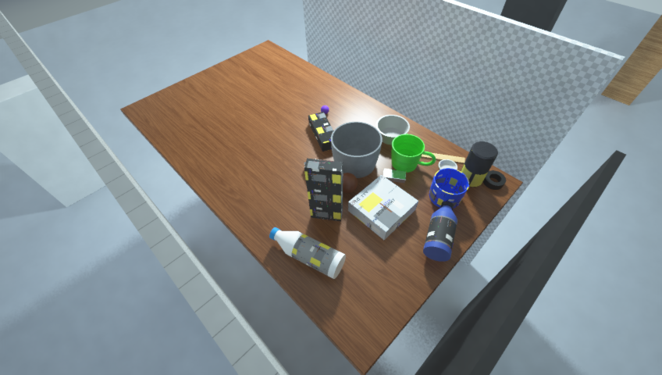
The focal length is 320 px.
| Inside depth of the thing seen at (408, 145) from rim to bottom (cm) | 7.3 |
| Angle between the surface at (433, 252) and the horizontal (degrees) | 90 |
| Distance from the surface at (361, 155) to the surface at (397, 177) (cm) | 14.2 |
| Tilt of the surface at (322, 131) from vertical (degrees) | 90 |
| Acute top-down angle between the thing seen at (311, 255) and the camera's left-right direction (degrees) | 29 |
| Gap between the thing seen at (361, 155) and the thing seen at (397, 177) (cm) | 2.6 |
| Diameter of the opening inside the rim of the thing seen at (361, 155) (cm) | 13.5 |
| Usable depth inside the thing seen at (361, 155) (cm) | 9.7 |
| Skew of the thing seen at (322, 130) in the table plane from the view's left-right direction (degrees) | 70 |
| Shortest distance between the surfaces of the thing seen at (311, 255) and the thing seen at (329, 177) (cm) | 6.9 |
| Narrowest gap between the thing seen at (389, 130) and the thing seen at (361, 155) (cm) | 4.5 |
